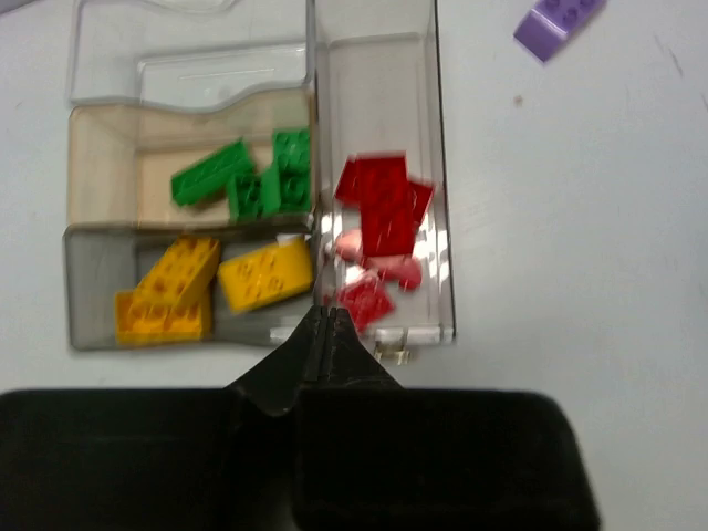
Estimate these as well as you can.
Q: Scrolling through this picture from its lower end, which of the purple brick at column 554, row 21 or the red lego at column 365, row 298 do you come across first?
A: the red lego
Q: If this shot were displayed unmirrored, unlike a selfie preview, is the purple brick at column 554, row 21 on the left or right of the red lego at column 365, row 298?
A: right
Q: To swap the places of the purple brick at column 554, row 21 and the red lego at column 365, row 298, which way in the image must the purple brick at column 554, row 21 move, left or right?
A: left
